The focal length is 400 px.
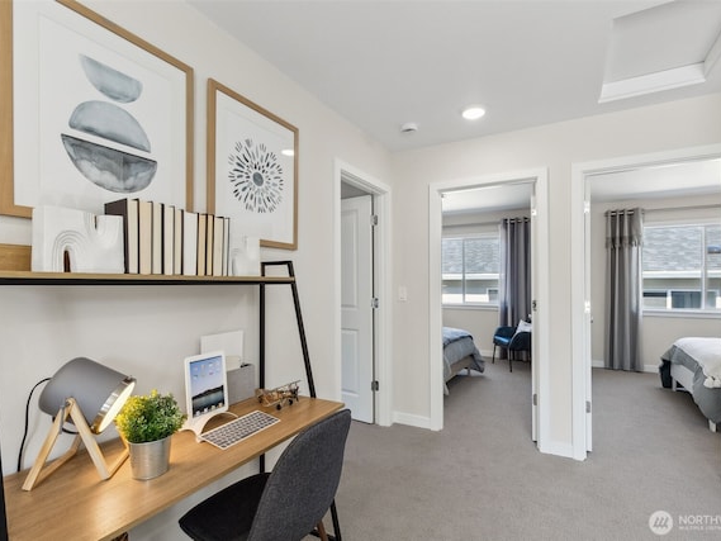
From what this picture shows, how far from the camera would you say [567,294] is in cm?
283

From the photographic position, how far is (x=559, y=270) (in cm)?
286

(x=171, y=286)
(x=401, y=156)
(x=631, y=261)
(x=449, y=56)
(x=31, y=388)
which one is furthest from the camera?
(x=631, y=261)

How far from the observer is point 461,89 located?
7.80 ft

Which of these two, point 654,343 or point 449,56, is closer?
point 449,56

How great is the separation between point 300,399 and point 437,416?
1805 mm

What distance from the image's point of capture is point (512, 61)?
2077 millimetres

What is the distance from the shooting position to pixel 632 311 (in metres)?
5.49

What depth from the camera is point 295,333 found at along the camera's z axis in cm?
227

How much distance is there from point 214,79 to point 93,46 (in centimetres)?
53

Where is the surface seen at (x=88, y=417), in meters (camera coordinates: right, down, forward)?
(-0.77, 0.42, 1.12)

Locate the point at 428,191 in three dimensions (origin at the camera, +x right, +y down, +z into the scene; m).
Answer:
(0.58, -0.67, 3.37)

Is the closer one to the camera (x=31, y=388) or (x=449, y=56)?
(x=31, y=388)

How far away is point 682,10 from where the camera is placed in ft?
5.86

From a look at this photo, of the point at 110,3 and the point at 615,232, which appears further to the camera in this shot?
the point at 615,232

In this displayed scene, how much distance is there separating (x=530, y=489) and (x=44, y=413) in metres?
2.47

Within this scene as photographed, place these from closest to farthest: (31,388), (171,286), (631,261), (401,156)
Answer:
(31,388) < (171,286) < (401,156) < (631,261)

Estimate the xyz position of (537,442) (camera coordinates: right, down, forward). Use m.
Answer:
(1.32, 1.28, 2.95)

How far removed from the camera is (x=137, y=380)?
144 centimetres

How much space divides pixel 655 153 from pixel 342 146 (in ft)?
6.78

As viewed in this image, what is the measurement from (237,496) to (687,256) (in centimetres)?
645

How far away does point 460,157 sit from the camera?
324cm

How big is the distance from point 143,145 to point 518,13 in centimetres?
163
